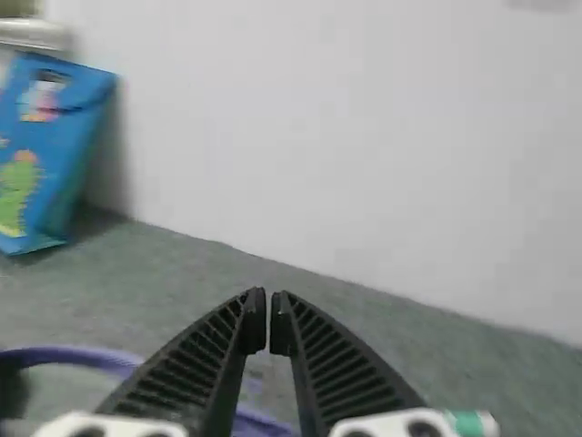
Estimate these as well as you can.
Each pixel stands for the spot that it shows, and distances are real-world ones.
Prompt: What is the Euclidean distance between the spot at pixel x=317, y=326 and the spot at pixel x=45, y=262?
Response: 52.3 cm.

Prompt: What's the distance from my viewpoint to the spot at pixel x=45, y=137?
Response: 54.3 cm.

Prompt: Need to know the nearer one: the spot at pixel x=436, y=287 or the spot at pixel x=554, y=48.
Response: The spot at pixel x=554, y=48.

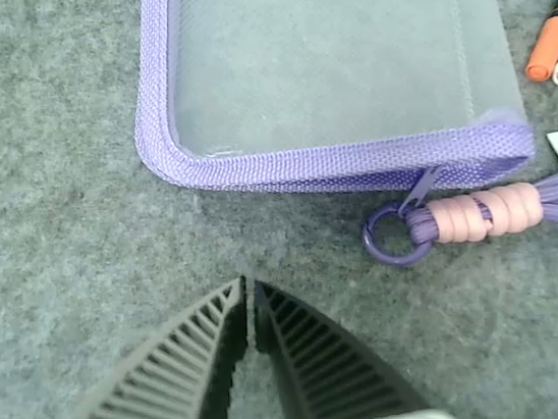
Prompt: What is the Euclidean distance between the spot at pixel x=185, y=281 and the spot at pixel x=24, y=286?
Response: 5.1 cm.

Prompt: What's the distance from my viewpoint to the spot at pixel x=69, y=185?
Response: 16.0 cm.

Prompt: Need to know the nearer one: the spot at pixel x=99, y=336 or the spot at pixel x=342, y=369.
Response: The spot at pixel x=342, y=369.

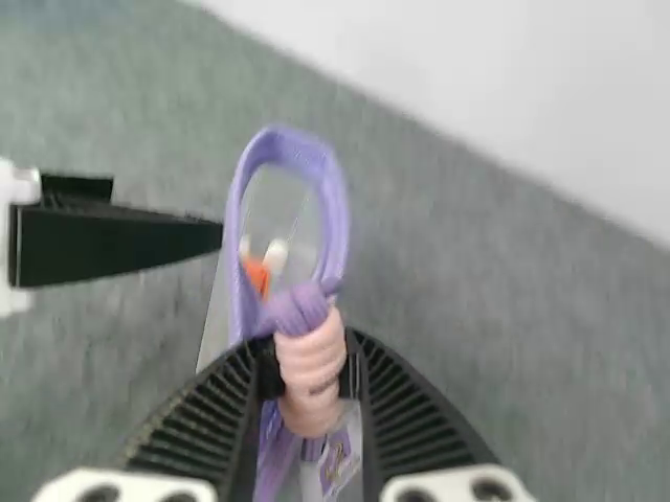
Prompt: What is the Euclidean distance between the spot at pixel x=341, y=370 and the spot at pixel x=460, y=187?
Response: 40.1 cm.

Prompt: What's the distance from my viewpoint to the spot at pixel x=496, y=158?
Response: 52.1 cm.

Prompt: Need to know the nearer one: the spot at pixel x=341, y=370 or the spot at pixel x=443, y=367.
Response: The spot at pixel x=341, y=370.

